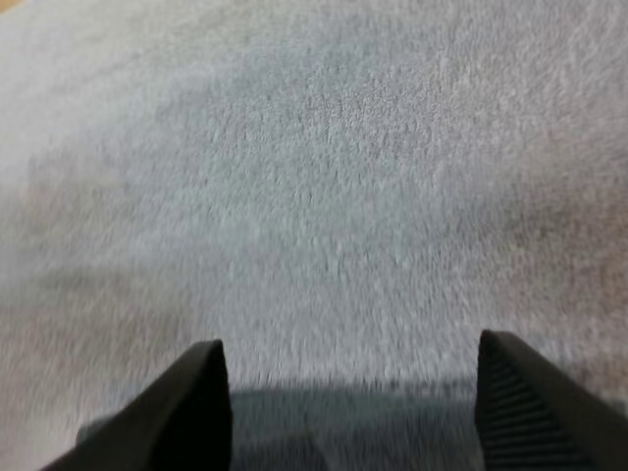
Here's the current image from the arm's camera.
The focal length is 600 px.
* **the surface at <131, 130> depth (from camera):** 397 millimetres
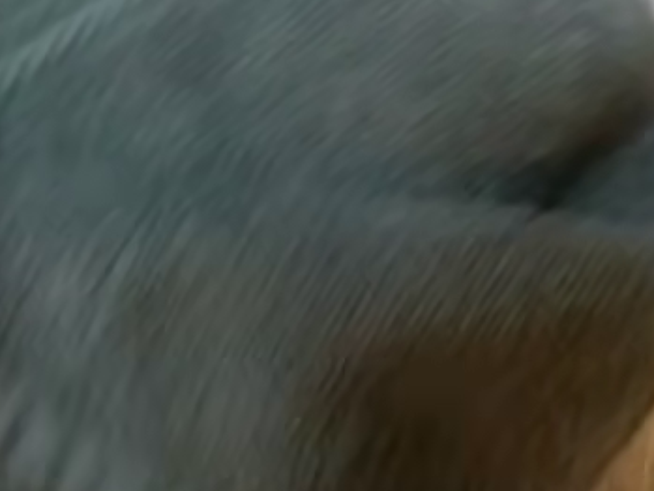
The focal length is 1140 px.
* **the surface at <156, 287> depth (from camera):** 237 millimetres
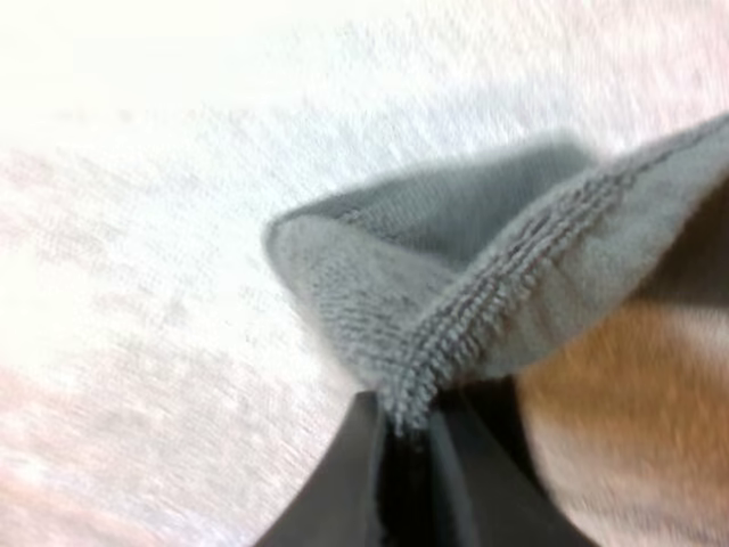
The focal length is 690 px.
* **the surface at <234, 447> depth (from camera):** 364 millimetres
